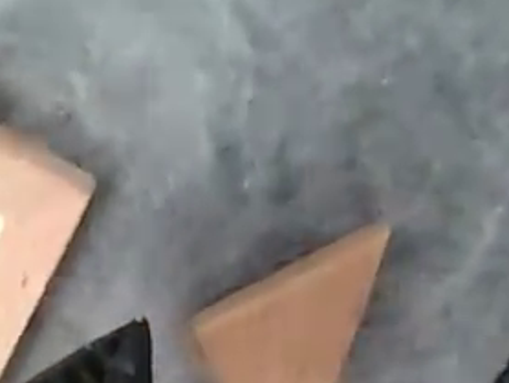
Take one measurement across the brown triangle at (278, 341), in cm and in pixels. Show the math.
Real span ≈ 2.3 cm
Edge pixels: (202, 313), (341, 365)
Span in the image = √((341 − 202)² + (365 − 313)²) = 148 px
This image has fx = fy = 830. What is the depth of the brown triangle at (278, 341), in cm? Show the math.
Depth = focal length × real span ÷ span in the image = 830 × 2.3 ÷ 148 = 12.9 cm
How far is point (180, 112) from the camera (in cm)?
12.6
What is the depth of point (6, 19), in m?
0.12
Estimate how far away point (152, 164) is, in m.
0.13
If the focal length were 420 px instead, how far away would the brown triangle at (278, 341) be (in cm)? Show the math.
Depth = focal length × real span ÷ span in the image = 420 × 2.3 ÷ 148 = 6.5 cm
